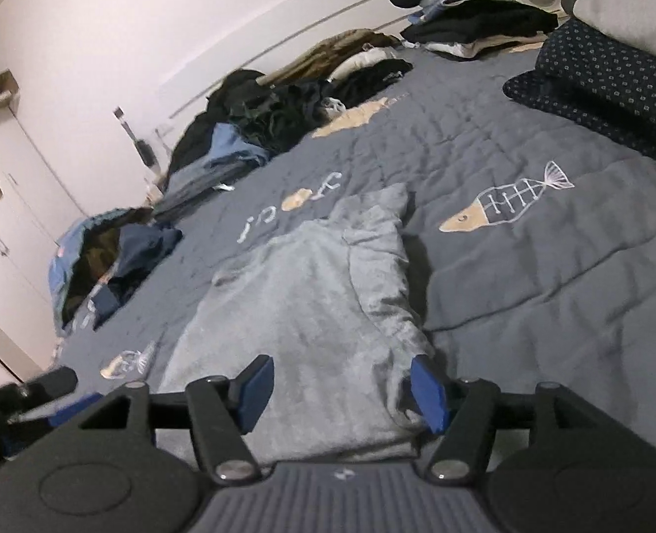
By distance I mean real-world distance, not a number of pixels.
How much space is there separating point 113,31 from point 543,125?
2.217 metres

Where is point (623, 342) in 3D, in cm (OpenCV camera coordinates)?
(16.5, 4.2, 15.4)

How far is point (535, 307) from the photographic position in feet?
0.701

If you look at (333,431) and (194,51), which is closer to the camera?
(333,431)

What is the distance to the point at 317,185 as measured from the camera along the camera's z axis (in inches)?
23.36

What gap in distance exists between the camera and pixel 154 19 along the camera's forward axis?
1491 millimetres

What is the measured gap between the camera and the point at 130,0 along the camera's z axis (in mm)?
1409

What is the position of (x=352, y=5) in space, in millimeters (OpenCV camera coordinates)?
(99, -1234, 1415)

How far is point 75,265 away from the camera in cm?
109.4

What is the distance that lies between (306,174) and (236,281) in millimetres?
308

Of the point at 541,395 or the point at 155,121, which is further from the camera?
the point at 155,121

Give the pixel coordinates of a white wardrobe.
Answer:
(2, 221)

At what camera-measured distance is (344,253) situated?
0.320m

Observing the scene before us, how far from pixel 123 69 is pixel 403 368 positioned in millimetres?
2247

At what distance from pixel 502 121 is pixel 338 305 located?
35.5 cm

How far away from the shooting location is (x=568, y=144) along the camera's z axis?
30.9 cm

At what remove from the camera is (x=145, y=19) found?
4.880 feet

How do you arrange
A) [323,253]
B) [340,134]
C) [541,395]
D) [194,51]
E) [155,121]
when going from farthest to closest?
[155,121], [194,51], [340,134], [323,253], [541,395]
